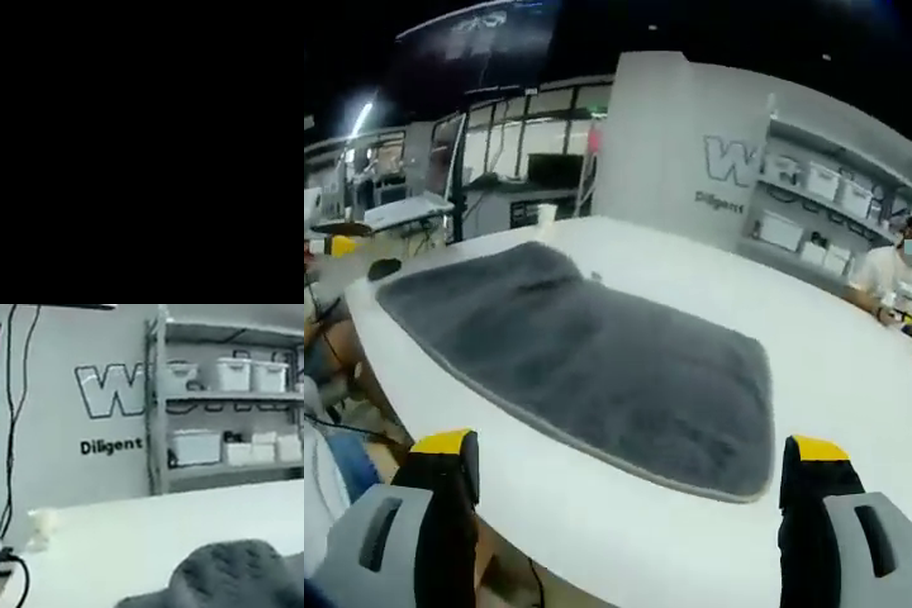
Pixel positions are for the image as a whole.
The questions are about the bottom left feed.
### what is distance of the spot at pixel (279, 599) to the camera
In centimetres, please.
The depth is 36.6cm.

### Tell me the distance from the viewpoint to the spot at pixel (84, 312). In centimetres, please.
Somewhere near 275.3cm.

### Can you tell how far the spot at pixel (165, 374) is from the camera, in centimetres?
Roughly 248.4cm from the viewpoint.

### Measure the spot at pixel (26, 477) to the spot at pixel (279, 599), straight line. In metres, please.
Estimated: 2.611m.

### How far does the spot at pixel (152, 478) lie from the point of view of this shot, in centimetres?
Estimated at 293.8cm.

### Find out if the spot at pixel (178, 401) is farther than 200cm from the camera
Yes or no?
yes

